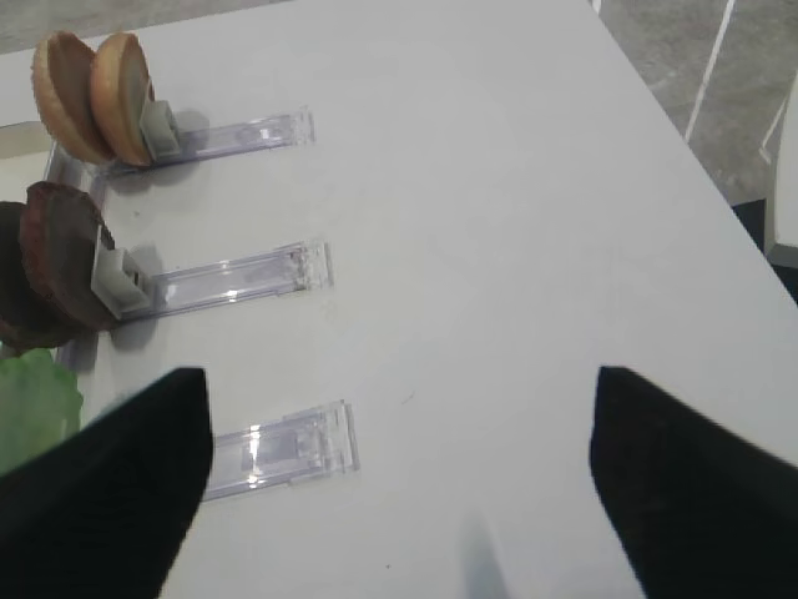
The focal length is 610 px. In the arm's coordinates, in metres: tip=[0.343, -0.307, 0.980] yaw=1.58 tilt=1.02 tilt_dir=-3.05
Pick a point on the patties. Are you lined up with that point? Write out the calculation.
Patties: at (57, 261)
Going straight down, the gripper lands at: (451, 595)
Offset right in the image ≈ -0.202 m
Offset up in the image ≈ 0.154 m
Image right, in the arm's axes = (cos(yaw), sin(yaw)) = (cos(1.58), sin(1.58)) = (-0.009, 1.000)
Image up, in the arm's axes = (-sin(yaw), cos(yaw)) = (-1.000, -0.009)
Move = offset right × image right + offset up × image up = -0.202 × (-0.009, 1.000) + 0.154 × (-1.000, -0.009) = (-0.152, -0.203) m
Target = tip + move = (0.343, -0.307) + (-0.152, -0.203) = (0.191, -0.510) m
Length of the move = √((-0.152)² + (-0.203)²) = 0.254 m
Lined up (within 0.02 m)? 0.254 ≥ 0.02, so no
